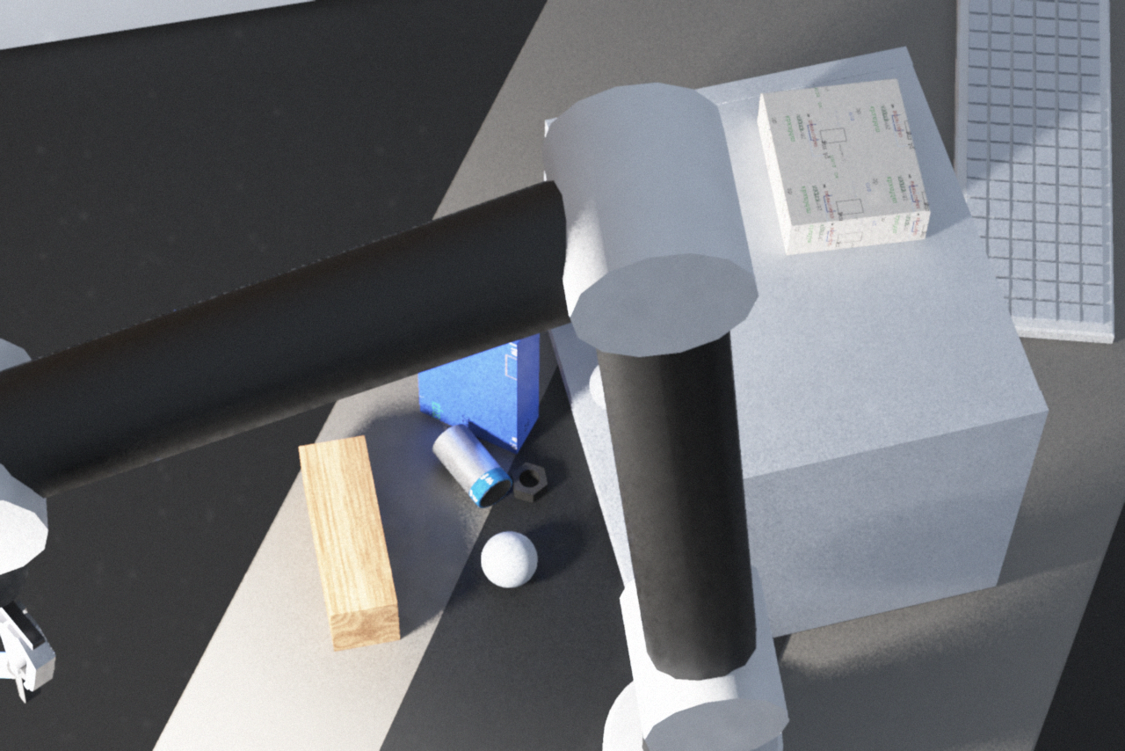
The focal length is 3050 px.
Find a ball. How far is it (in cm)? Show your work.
Position in the image: (509, 559)
Edge pixels: (482, 559), (536, 559)
Size in pixels = 536 - 482 = 54 px
Real size ≈ 4.1 cm
Distance from the camera = focal length · real size / size in pixels = 3050 · 4.1 / 54 = 231.6 cm
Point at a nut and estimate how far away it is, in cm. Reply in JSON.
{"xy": [531, 473], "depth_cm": 238.5}
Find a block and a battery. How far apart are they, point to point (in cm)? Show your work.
Block: at (350, 543), depth ≈ 229.2 cm
Battery: at (472, 465), depth ≈ 236.0 cm
Difference in the image plane ≈ 10.6 cm
Depth difference = 236.0 - 229.2 = 6.8 cm
Total distance = √(difference in the image plane² + depth difference²) = √(10.6² + 6.8²) = 12.6 cm
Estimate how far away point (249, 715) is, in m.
2.288
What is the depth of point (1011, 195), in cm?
251.9
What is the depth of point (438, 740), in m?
2.277
